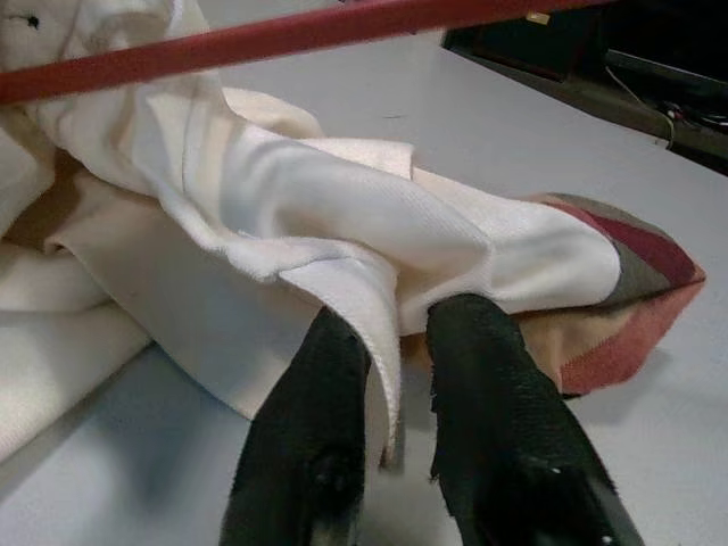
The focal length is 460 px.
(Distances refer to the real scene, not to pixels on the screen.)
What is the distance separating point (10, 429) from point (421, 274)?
0.10 m

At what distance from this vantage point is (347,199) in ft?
0.32

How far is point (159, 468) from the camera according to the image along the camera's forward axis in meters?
0.10

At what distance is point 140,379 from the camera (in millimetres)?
114

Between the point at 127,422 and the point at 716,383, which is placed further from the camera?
the point at 716,383

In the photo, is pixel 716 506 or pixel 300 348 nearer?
pixel 300 348

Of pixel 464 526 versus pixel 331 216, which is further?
pixel 331 216

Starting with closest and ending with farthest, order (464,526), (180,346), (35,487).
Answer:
(464,526) < (35,487) < (180,346)

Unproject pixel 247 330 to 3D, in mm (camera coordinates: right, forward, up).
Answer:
(-32, 127, -18)

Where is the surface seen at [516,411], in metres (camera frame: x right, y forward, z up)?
(0.021, 0.062, -0.020)

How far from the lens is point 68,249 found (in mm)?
127

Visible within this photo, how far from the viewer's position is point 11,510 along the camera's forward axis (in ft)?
0.29

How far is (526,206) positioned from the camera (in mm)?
108

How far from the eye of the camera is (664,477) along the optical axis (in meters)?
0.13

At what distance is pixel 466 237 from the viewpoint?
94mm

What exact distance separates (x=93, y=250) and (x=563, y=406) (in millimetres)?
125

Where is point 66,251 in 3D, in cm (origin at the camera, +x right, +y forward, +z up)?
(-8.4, 12.8, 0.4)

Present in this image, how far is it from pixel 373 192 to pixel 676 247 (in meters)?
0.09

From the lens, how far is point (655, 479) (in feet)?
0.42

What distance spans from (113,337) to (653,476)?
0.517 ft

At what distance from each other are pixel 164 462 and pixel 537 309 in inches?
3.74

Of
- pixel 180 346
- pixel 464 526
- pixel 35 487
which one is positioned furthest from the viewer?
pixel 180 346

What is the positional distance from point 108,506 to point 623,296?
12.8 cm
